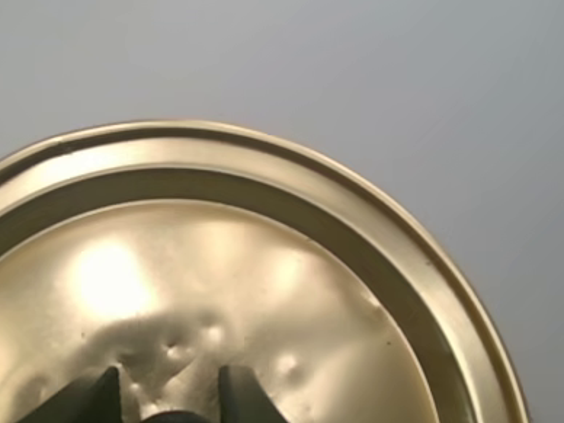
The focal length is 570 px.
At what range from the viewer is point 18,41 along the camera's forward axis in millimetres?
270

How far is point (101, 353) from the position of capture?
0.13 metres

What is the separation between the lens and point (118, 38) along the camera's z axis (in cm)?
27.6

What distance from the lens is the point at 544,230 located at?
26.4cm

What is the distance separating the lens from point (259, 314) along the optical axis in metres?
0.14

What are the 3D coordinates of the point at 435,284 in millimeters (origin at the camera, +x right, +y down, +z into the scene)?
(37, 18, 140)

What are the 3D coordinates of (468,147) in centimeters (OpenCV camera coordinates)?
(8.6, -2.9, 27.4)

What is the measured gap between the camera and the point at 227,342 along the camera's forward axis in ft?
0.45

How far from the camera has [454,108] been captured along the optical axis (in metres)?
0.28

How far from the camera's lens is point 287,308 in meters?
0.14

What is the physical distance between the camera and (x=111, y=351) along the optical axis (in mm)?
131
